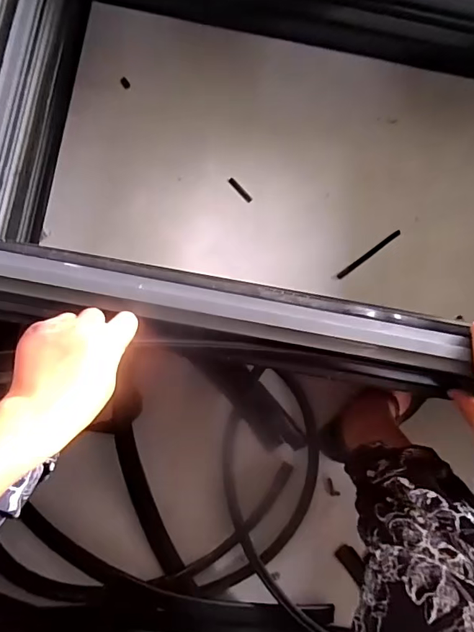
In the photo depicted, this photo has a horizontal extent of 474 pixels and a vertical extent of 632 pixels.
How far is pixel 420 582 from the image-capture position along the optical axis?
37.9 cm

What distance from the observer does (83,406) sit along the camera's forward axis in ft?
1.177

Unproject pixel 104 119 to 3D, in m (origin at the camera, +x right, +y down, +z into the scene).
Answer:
(-0.240, -0.355, 0.836)

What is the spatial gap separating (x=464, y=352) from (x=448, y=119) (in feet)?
1.993

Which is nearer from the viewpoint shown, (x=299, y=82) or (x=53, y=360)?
(x=53, y=360)

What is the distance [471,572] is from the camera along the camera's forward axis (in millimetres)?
359

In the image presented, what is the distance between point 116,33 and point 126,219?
1.102 feet

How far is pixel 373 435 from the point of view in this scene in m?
0.667

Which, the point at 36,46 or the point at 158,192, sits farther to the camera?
the point at 158,192

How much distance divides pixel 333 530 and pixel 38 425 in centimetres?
65.2

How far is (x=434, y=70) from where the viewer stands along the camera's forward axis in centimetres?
83.8

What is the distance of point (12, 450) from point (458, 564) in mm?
351

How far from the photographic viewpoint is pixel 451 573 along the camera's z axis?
1.203ft

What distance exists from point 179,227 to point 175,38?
1.160ft

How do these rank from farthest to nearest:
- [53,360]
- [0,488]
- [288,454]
[288,454], [53,360], [0,488]

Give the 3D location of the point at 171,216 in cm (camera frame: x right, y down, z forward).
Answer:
(-12.1, -18.3, 85.6)

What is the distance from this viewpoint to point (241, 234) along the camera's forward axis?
2.816 ft

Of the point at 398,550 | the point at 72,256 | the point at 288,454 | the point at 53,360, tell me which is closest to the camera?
the point at 53,360

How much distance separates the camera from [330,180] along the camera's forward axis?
869 mm

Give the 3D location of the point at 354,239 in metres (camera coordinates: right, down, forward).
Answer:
(0.216, -0.141, 0.850)

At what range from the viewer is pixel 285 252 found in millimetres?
858

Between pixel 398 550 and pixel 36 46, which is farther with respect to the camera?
pixel 36 46

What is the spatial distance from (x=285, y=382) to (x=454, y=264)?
1.221 ft
